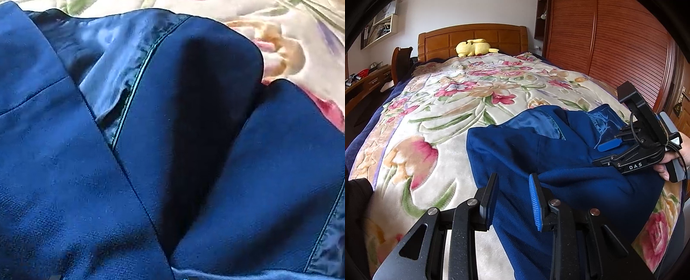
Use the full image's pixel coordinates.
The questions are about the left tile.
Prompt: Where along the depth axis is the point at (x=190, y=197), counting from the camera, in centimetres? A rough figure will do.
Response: 12 centimetres

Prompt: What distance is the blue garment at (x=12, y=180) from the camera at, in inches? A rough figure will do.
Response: 4 inches

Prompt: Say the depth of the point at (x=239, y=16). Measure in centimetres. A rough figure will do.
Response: 25 centimetres

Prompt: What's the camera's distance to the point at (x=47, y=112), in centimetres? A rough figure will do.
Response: 12 centimetres

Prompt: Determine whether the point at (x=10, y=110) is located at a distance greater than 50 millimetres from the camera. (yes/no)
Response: yes

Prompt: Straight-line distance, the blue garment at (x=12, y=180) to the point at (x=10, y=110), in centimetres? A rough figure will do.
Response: 4 centimetres

